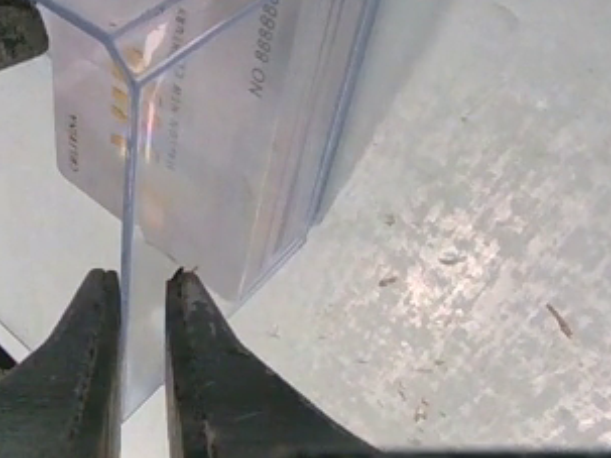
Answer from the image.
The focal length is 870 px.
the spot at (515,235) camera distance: 165 millimeters.
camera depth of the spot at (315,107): 154 millimeters.
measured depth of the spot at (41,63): 228 millimeters.
